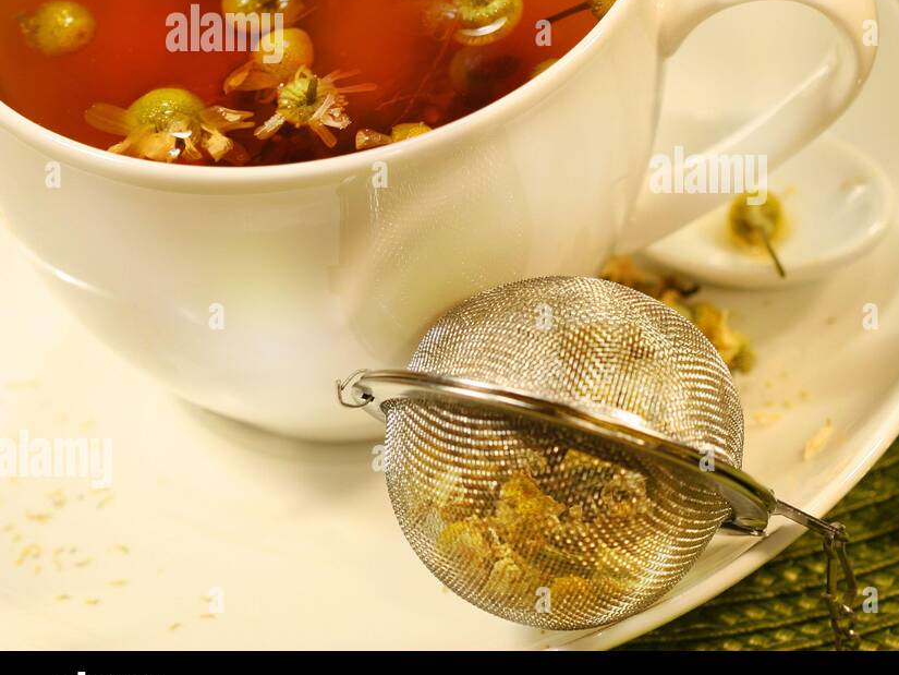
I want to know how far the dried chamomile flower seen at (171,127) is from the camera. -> Around 25.9cm.
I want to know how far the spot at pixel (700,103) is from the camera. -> Around 33.0cm.
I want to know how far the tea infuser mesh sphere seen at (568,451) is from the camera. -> Around 26.0cm.
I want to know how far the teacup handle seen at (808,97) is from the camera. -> Around 28.6cm.
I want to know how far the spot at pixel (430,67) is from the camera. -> Around 27.0cm.
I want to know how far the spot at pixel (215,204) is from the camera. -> Around 24.2cm.
